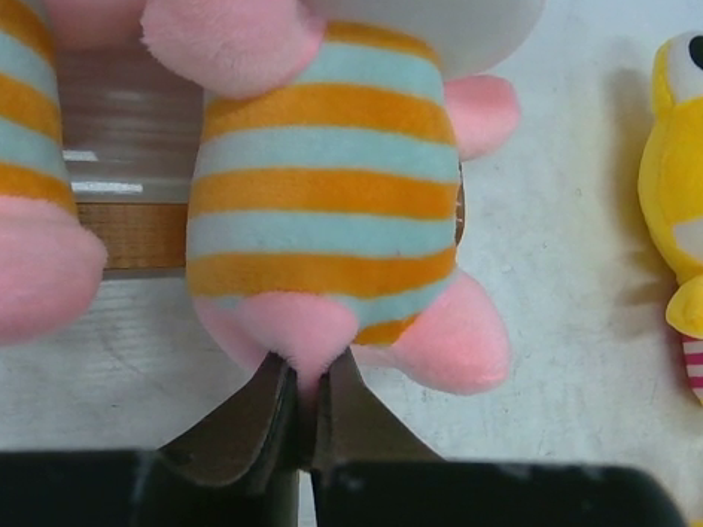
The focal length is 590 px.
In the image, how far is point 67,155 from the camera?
0.185m

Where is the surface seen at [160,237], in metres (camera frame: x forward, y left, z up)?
(0.176, 0.058, 0.008)

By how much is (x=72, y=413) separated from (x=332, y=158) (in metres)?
0.119

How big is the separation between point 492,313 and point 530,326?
11.9 centimetres

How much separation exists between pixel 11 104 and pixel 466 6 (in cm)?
10.0

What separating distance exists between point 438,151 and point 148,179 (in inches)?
4.03

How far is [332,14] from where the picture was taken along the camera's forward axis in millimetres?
132

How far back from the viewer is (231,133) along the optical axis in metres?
0.131

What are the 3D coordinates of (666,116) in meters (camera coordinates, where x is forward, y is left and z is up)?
(0.285, -0.152, 0.071)

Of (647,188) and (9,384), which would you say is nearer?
(9,384)

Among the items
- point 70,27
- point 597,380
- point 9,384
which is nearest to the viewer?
point 70,27

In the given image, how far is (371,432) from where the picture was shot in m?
0.084

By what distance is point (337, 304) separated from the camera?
131 millimetres

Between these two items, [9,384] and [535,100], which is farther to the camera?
[535,100]

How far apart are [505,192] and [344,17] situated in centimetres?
16.3

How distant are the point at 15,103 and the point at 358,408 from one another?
85mm

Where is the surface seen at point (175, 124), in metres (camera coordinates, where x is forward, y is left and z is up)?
(0.203, 0.061, 0.048)

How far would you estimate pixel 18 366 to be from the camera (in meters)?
0.174

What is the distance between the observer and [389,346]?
0.154m

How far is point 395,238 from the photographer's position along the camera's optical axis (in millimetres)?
136

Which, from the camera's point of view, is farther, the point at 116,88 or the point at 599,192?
the point at 599,192

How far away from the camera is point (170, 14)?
11.5 centimetres

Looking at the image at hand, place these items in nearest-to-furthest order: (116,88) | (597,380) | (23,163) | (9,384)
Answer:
(23,163) → (9,384) → (116,88) → (597,380)
